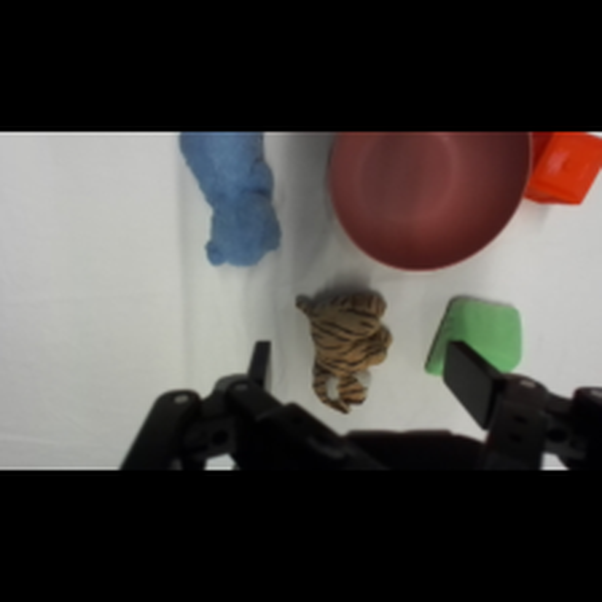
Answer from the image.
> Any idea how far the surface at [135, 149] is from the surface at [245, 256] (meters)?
0.173
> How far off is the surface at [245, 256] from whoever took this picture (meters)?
0.304
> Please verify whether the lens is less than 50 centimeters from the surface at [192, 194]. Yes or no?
yes
